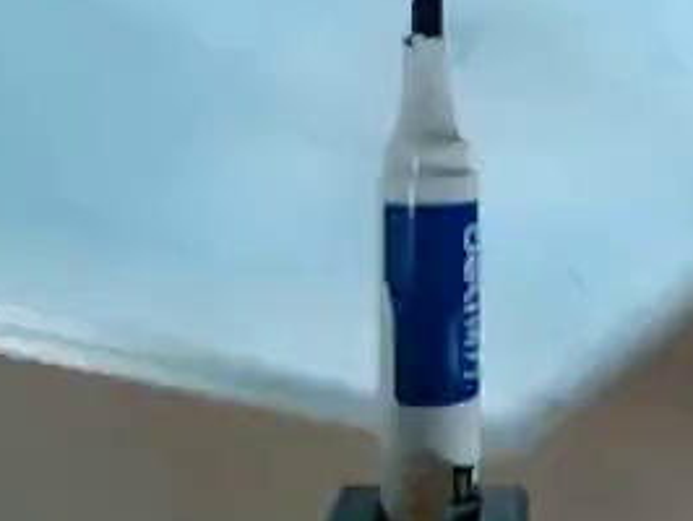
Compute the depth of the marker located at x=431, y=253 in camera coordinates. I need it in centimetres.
13.5 centimetres
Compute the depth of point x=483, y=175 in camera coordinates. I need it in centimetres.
36.0 centimetres
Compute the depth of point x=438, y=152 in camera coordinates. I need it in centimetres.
13.4 centimetres
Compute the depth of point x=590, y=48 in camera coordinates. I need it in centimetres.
32.6 centimetres
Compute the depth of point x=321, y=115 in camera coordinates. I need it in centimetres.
31.4 centimetres
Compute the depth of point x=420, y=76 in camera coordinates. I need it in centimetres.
13.6 centimetres
